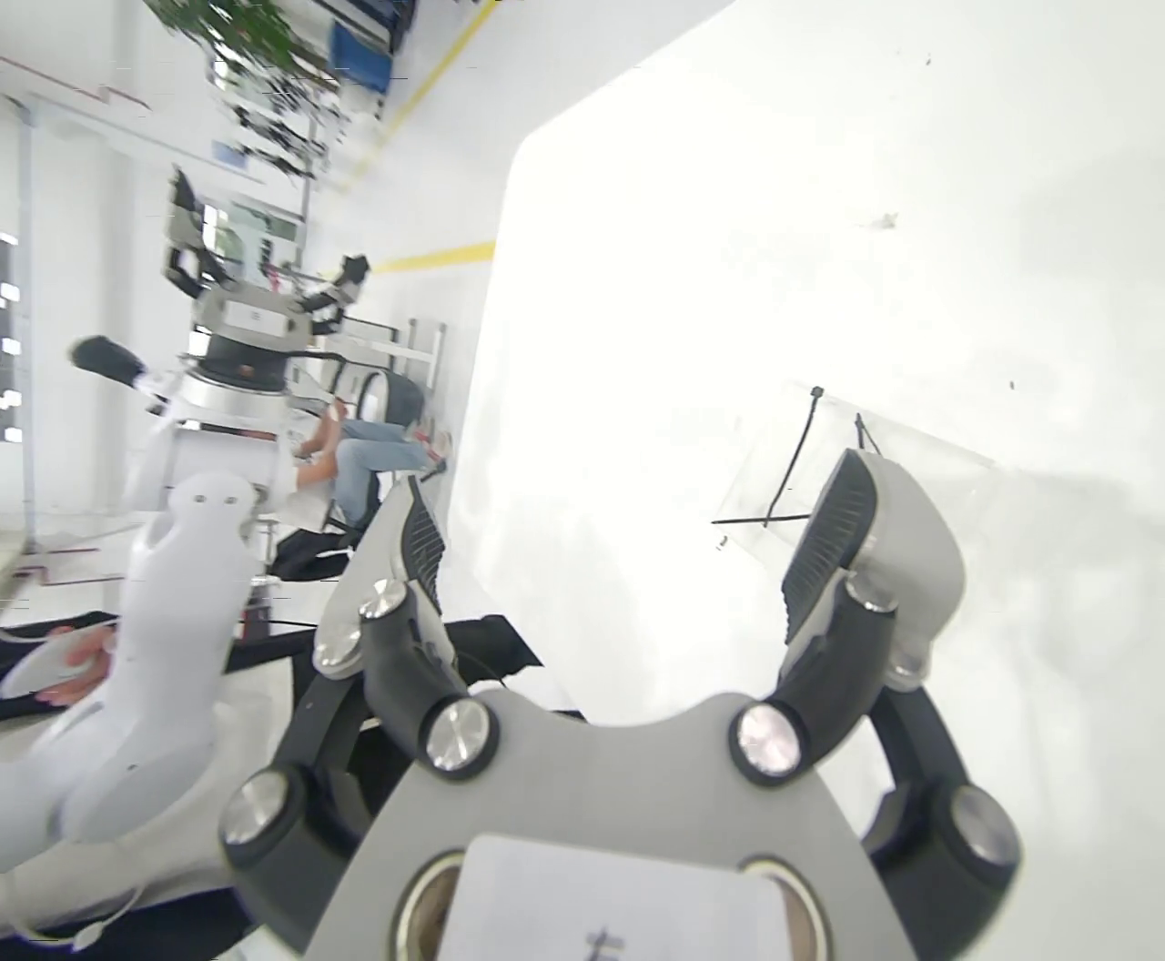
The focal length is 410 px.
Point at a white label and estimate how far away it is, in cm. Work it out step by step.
Position in the image: (528, 899)
Opposite edges: (454, 898), (782, 898)
Apparent span = 782 − 454 = 328 px
Physical span ≈ 3.5 cm
Distance from the camera = focal length × physical span ÷ apparent span = 410 × 3.5 ÷ 328 = 4.4 cm
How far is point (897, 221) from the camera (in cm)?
21.1
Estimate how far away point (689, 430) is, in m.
0.301
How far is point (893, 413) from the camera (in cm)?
20.5
